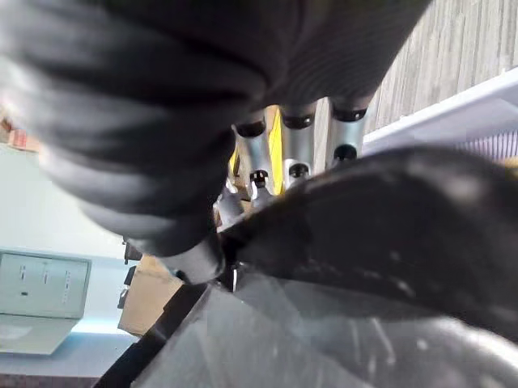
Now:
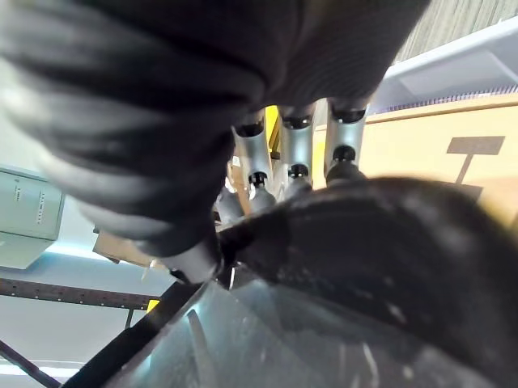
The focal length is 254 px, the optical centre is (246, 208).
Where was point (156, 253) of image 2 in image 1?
on the gripper
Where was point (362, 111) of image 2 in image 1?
on the gripper
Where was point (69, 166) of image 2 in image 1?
on the gripper
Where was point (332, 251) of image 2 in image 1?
moved
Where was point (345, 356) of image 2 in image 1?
moved
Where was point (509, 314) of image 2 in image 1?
out of view
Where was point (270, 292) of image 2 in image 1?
moved
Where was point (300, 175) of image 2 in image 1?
on the gripper
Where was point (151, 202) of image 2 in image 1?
on the gripper
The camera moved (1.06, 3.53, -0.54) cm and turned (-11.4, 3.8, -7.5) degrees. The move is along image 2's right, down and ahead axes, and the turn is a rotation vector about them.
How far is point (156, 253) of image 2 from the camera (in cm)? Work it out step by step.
Match in image 1: it moves with the camera, so can't triangulate
Depth by eye: about 8.4 cm
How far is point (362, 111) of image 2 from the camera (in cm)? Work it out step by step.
Match in image 1: it moves with the camera, so can't triangulate
Depth by eye: about 11.5 cm
